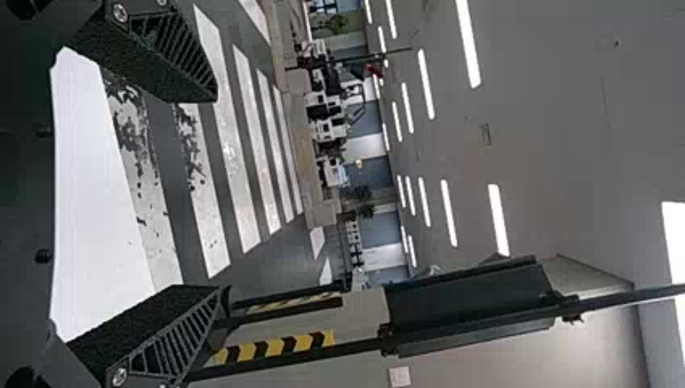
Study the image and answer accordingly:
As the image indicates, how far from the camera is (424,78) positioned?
639.3 centimetres

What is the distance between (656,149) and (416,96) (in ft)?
19.666

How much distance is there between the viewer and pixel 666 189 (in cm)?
179.6

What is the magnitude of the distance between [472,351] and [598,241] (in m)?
1.171

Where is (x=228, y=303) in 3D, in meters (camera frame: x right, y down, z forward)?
(-0.886, 0.822, 2.596)

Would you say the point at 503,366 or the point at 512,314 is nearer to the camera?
the point at 512,314

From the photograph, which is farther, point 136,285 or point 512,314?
point 512,314

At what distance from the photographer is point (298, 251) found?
541.0cm

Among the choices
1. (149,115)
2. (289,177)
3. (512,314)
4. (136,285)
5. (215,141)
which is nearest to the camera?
(136,285)

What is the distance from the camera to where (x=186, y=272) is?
2.158 meters

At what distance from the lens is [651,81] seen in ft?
5.796

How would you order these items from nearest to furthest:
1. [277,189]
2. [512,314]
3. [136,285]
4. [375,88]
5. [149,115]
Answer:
[136,285] → [512,314] → [149,115] → [277,189] → [375,88]

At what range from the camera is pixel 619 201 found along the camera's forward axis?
2143 millimetres

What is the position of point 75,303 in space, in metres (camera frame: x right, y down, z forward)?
(-0.363, 0.147, 0.463)

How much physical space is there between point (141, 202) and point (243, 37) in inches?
131.02

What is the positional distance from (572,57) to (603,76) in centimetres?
32.5

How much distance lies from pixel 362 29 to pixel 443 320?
14.355 meters

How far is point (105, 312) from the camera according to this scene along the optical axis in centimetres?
51.1

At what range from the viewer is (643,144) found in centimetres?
188.3

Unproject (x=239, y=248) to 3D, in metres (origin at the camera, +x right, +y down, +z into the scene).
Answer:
(-0.951, 0.490, 3.087)

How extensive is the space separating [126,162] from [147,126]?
1.085 feet

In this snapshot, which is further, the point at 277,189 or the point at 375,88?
the point at 375,88

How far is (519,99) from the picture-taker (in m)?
3.147
